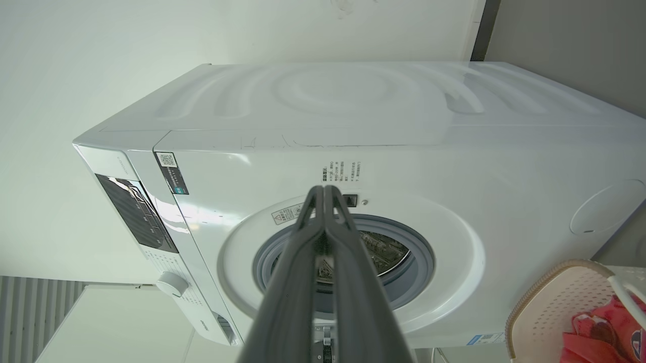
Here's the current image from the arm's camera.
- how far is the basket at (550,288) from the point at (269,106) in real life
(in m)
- 0.562 m
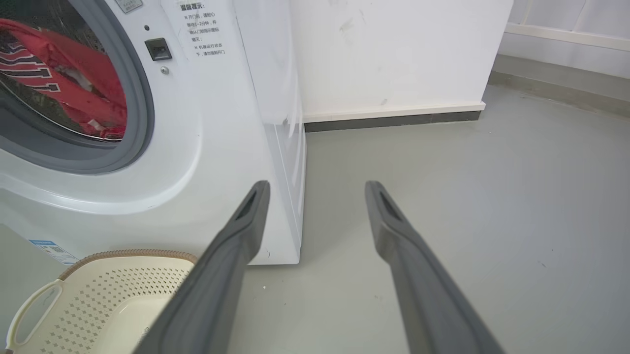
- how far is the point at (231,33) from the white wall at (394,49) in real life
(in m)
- 0.697 m
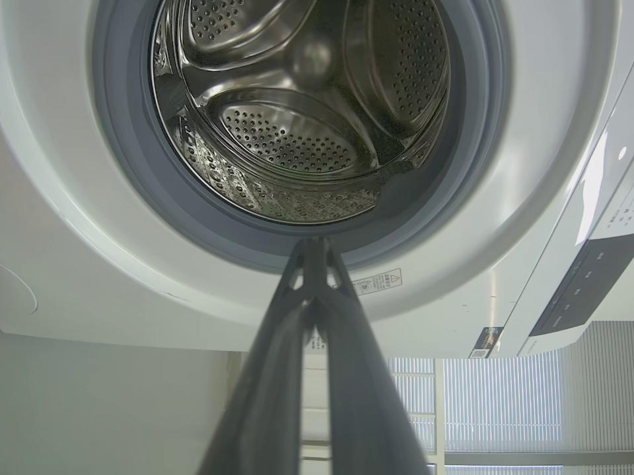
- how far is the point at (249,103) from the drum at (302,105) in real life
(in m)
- 0.105 m
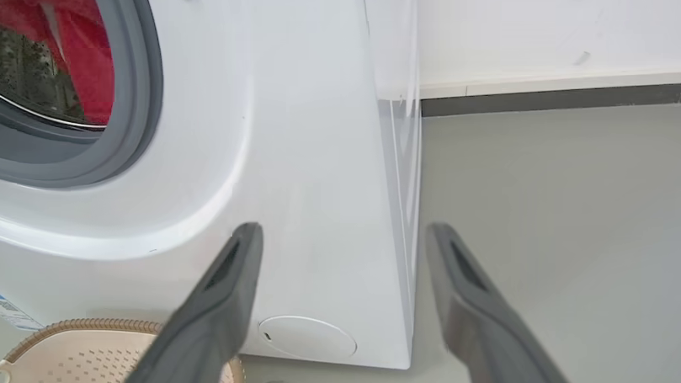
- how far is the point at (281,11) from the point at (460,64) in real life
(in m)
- 0.694 m
